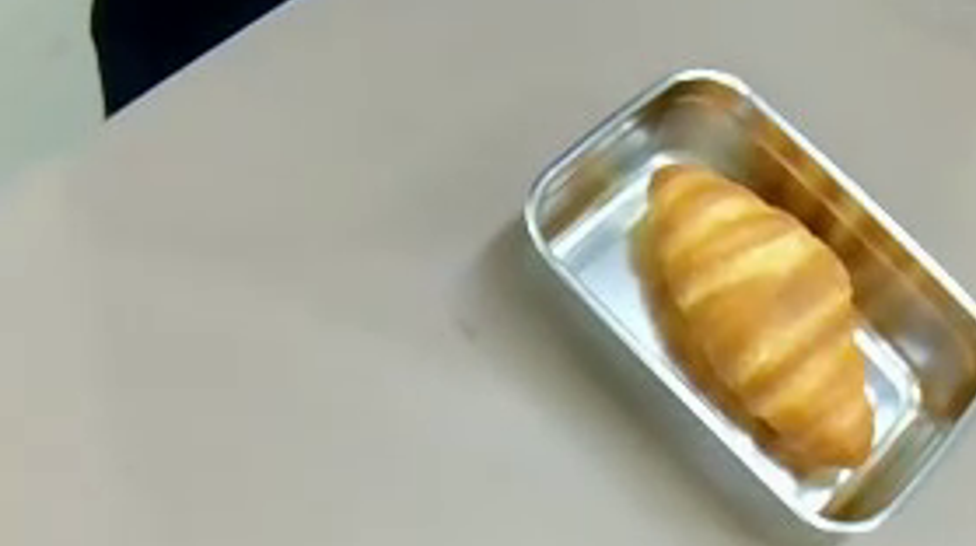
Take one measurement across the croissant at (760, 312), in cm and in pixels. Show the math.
True span ≈ 13.2 cm
Edges: (648, 200), (873, 425)
Span in the image = √((873 - 648)² + (425 - 200)²) = 318 px
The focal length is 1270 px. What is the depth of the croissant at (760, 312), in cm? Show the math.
Depth = focal length · true span / span in the image = 1270 · 13.2 / 318 = 52.7 cm
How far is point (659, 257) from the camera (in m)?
0.517
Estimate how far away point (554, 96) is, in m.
0.565
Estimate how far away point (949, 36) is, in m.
0.617
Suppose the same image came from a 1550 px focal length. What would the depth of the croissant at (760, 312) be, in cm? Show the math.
Depth = focal length · true span / span in the image = 1550 · 13.2 / 318 = 64.3 cm
